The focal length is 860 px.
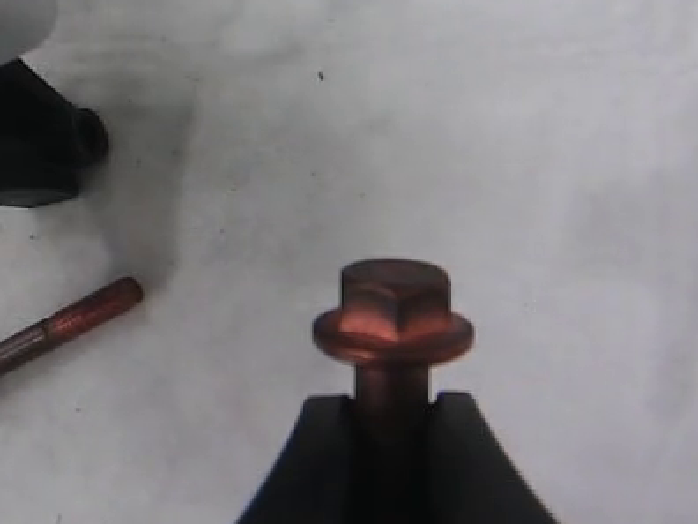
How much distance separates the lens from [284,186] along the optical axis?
254 millimetres

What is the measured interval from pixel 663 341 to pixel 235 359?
0.393 feet

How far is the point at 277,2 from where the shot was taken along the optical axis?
257 millimetres

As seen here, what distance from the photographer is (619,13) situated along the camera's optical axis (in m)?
0.23

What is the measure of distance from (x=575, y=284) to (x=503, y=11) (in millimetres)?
80

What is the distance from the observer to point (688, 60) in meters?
0.23

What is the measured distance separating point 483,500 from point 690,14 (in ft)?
0.60

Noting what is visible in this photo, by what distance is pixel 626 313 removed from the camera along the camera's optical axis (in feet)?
0.75

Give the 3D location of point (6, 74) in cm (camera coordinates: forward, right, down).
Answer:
(21.9, -8.6, -4.7)

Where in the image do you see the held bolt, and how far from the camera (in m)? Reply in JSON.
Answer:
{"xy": [393, 320], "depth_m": 0.096}

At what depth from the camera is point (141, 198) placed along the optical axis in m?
0.27

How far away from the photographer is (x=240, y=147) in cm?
25.9

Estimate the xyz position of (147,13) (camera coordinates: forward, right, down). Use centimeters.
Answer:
(26.8, -6.3, -7.8)

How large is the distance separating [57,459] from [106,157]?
0.09m

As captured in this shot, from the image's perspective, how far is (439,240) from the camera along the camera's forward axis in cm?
24.2
